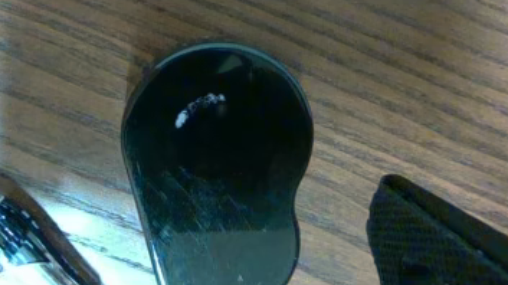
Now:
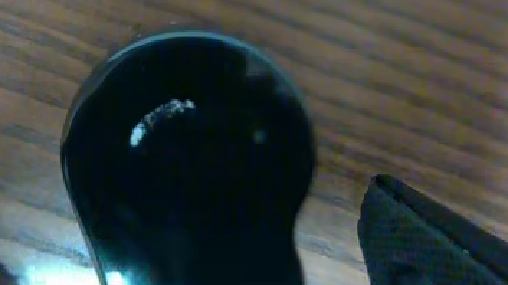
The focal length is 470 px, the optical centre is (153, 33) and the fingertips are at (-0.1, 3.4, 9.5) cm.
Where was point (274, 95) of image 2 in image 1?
[285, 95]
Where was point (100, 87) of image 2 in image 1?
[149, 84]
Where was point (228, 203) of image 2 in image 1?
[245, 175]
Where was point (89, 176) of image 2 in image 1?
[141, 150]
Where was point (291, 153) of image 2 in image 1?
[294, 140]
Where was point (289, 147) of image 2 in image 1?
[294, 136]
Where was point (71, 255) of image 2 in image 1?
[114, 217]
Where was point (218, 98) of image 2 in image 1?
[242, 95]
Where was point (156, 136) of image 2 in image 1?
[195, 120]
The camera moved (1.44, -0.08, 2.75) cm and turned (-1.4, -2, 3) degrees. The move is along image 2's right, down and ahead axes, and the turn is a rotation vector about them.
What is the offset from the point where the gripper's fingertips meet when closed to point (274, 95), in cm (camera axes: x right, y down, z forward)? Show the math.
In image 1: (285, 95)
Lens distortion: small
Without the rotation = (285, 95) rotated by (1.4, 2, -3) degrees = (305, 76)
Parallax in x = 305 - 274 = 31 px
Pixels from centre = 305 - 153 = 152 px
Depth = (focal length × move right - pixels from centre × move ahead) / parallax = (470 × 1.44 - 152 × 2.75) / 31 = (676.8 - 418) / 31 = 258.8 / 31 = 8.3 cm
Right of the camera = (x - centre x) × depth / focal length = (274 - 153) × 8.3 / 470 = 2.1 cm
Down from the camera = (y - centre y) × depth / focal length = (95 - 33) × 8.3 / 470 = 1.1 cm
Offset = (right, down, depth) - fingertips = (2.1, 1.1, 8.3) - (-0.1, 3.4, 9.5) = (2.2, -2.3, -1.2) cm
Between the fingers? no
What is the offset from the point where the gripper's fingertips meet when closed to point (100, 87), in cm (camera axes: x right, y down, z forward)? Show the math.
In image 1: (149, 84)
Lens distortion: small
Without the rotation = (149, 84) rotated by (1.4, 2, -3) degrees = (168, 72)
Parallax in x = 168 - 100 = 68 px
Pixels from centre = 168 - 153 = 15 px
Depth = (focal length × move right - pixels from centre × move ahead) / parallax = (470 × 1.44 - 15 × 2.75) / 68 = (676.8 - 41.25) / 68 = 635.55 / 68 = 9.3 cm
Right of the camera = (x - centre x) × depth / focal length = (100 - 153) × 9.3 / 470 = -1.0 cm
Down from the camera = (y - centre y) × depth / focal length = (87 - 33) × 9.3 / 470 = 1.1 cm
Offset = (right, down, depth) - fingertips = (-1.0, 1.1, 9.3) - (-0.1, 3.4, 9.5) = (-0.9, -2.3, -0.2) cm
Between the fingers? no
